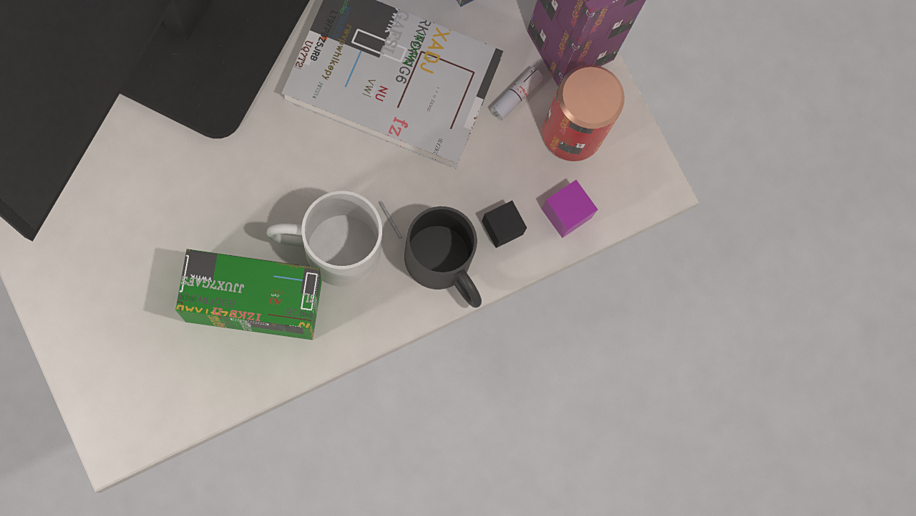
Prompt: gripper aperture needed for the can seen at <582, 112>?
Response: The width across the can seen at <582, 112> works out to 0.2 feet.

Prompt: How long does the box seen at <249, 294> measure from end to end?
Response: The longest visible dimension of the box seen at <249, 294> is 0.4 feet.

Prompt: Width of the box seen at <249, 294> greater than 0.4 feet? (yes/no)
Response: No.

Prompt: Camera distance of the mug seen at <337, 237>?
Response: The z-distance from the camera to the mug seen at <337, 237> is 4.3 feet.

